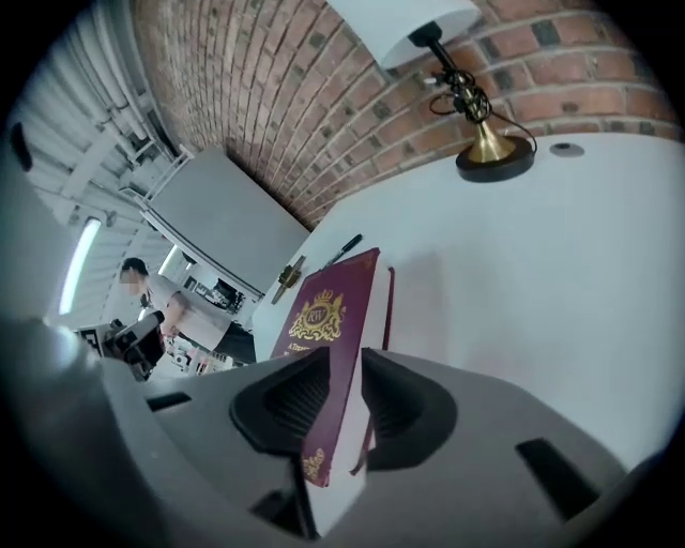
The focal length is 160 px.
Input: Can you tell how far the surface at (x=436, y=178) is from the camera?
Output: 275 millimetres
Input: Can you tell how far the surface at (x=259, y=256) is from the camera?
Output: 867 millimetres
Input: Can you tell how far the surface at (x=317, y=126) is from the camera?
Output: 404 millimetres
Input: Can you tell how far the surface at (x=333, y=255) is from the camera?
Output: 370 millimetres
Input: Can you tell how far the surface at (x=257, y=297) is from the camera?
Output: 874 millimetres
Input: Can you tell how far the surface at (x=476, y=341) is from the camera?
Output: 101 millimetres
